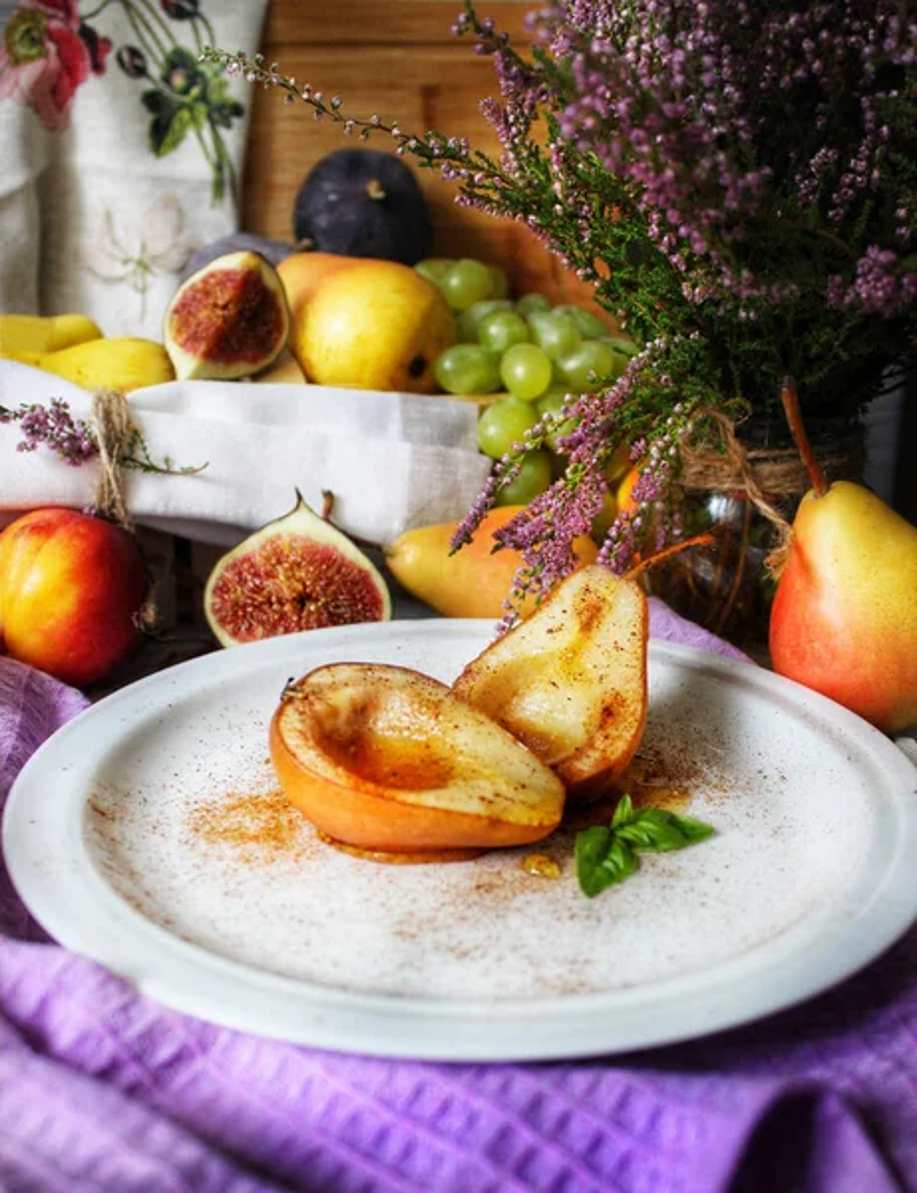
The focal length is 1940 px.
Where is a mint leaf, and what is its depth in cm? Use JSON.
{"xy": [629, 840], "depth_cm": 51.0}
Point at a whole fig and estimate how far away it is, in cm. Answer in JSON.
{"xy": [363, 207], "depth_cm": 86.5}
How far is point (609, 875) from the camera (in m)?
0.498
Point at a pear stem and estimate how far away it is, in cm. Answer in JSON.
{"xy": [800, 436], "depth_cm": 58.6}
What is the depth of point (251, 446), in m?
0.716
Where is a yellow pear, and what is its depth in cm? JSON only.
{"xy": [372, 329], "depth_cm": 76.3}
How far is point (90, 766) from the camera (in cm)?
53.4
